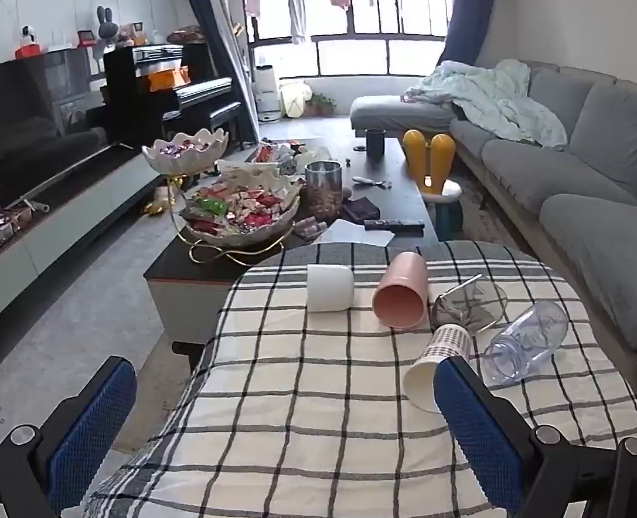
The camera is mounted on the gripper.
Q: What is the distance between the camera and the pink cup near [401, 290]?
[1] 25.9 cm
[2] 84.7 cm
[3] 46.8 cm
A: 3
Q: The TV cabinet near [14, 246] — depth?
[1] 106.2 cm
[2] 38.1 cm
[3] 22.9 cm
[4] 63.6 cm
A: 1
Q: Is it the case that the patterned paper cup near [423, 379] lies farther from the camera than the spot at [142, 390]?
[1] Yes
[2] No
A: 2
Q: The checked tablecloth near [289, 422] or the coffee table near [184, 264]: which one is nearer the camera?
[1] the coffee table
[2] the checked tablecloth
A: 2
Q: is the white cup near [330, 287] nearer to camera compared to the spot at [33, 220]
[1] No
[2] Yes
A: 2
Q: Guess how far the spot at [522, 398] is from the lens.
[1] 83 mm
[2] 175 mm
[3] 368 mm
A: 3
